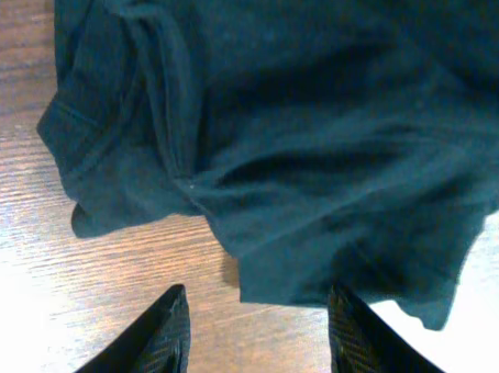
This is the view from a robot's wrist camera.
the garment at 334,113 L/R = Right.
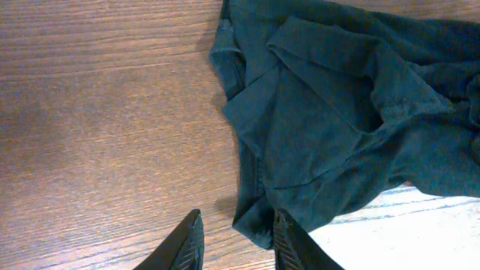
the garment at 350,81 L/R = Right.
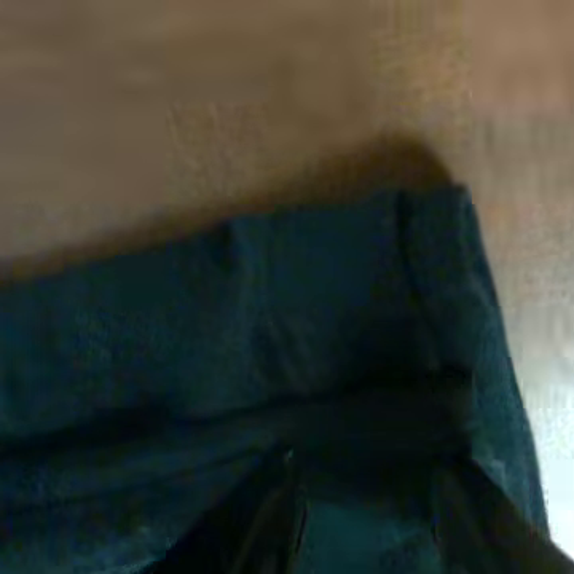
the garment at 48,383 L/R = Left.
